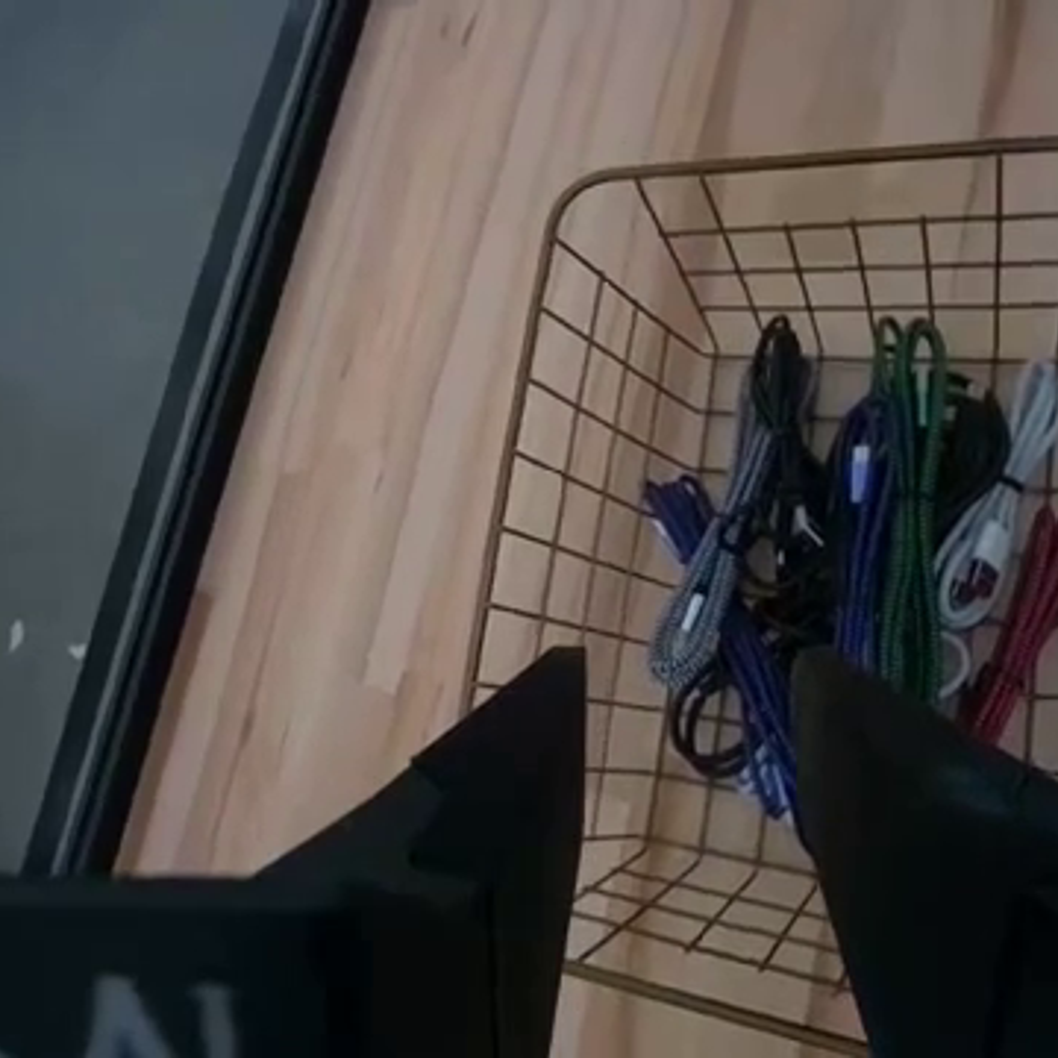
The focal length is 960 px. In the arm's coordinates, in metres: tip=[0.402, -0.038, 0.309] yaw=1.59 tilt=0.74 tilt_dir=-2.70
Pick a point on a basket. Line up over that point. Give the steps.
Basket: at (1030, 239)
Where the gripper would land: (913, 808)
Gap right in the picture: about 0.074 m
Gap up in the picture: about 0.242 m
Picture right, in the arm's axes = (cos(yaw), sin(yaw)) = (cos(1.59), sin(1.59)) = (-0.019, 1.000)
Picture up, in the arm's axes = (-sin(yaw), cos(yaw)) = (-1.000, -0.019)
Move = gap right * picture right + gap up * picture up = 0.074 * (-0.019, 1.000) + 0.242 * (-1.000, -0.019) = (-0.243, 0.069) m
Target = tip + move = (0.402, -0.038) + (-0.243, 0.069) = (0.159, 0.031) m
Distance to move = sqrt((-0.243)^2 + 0.069^2) = 0.253 m
Lined up already (within 0.02 m)? 0.253 >= 0.02, so no
